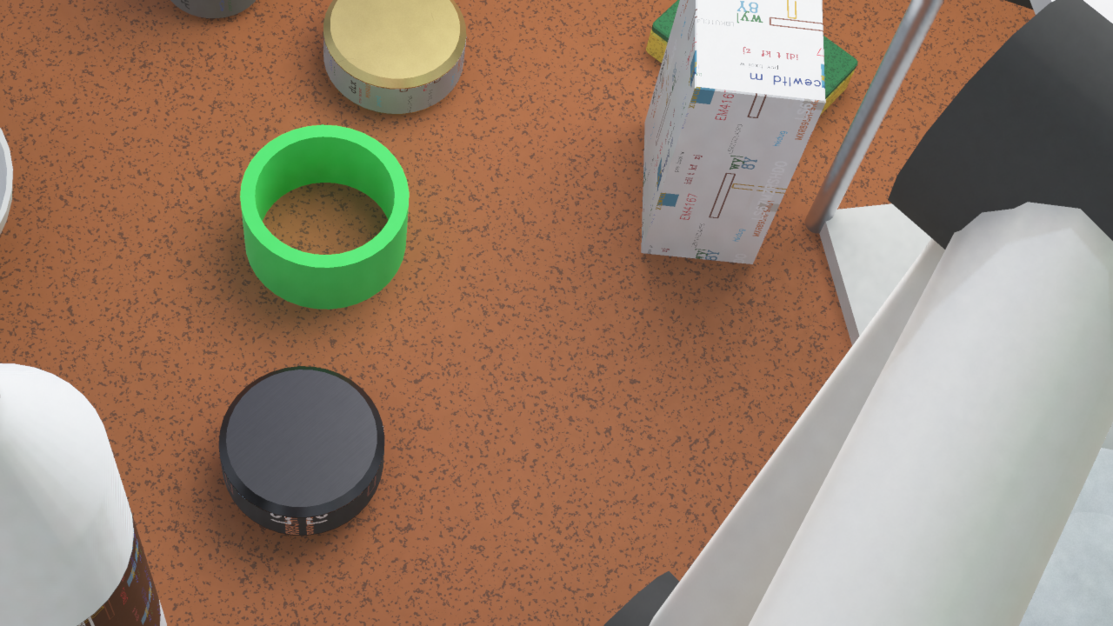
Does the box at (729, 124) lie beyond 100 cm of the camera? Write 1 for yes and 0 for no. 0
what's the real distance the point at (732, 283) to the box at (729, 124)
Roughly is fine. 14 cm
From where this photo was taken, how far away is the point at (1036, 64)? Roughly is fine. 39 cm
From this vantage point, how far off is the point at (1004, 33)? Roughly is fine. 107 cm
